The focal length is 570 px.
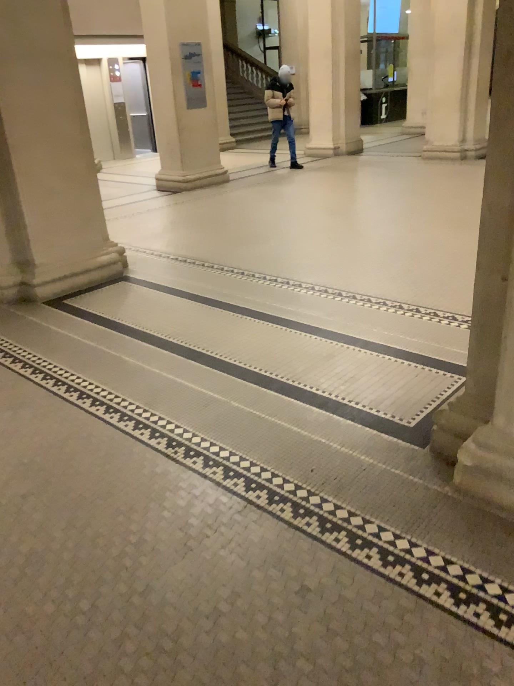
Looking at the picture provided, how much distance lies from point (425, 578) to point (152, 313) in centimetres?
280

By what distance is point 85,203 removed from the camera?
4.75 m

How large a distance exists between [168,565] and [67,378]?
5.36 ft

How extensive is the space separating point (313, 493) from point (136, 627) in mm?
816

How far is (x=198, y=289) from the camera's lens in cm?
451

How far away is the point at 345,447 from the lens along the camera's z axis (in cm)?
249

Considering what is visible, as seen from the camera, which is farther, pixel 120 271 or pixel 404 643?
pixel 120 271

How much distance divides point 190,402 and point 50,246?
2.40 metres

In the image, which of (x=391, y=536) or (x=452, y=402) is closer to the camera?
(x=391, y=536)

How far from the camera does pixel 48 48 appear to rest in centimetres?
422

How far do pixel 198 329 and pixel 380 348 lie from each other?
121 centimetres

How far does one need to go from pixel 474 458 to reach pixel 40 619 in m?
1.57

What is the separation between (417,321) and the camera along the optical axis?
367cm

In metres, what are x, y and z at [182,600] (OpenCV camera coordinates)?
(-0.23, 0.83, 1.80)

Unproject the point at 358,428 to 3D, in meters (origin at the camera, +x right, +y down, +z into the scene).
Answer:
(0.47, 0.43, 2.62)

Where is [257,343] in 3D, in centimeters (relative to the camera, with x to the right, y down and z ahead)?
(1, 5, 356)

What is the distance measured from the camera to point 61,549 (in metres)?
2.04

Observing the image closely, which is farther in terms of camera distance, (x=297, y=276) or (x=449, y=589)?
(x=297, y=276)

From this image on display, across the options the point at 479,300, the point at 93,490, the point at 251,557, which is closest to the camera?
the point at 251,557

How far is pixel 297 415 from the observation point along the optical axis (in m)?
2.77

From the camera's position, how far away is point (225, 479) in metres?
2.35

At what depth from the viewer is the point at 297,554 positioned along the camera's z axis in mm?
1943

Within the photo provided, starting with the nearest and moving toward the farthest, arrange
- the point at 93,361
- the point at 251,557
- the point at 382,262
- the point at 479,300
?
the point at 251,557 → the point at 479,300 → the point at 93,361 → the point at 382,262
